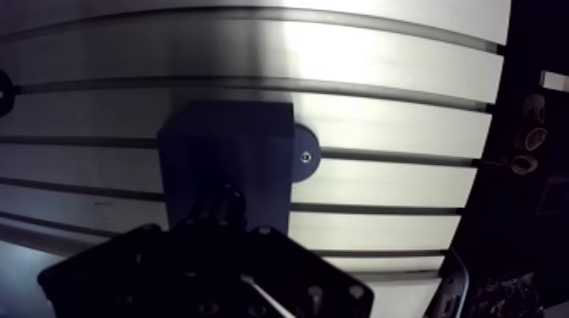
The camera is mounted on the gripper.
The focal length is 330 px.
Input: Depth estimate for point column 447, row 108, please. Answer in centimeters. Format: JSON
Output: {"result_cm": 22.5}
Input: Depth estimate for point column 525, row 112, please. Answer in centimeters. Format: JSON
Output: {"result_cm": 112.9}
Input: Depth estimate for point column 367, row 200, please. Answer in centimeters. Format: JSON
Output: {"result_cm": 26.2}
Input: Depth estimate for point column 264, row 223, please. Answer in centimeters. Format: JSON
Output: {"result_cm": 18.8}
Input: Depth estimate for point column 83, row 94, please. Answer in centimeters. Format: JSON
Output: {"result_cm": 22.4}
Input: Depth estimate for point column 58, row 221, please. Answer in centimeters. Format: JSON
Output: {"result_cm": 28.4}
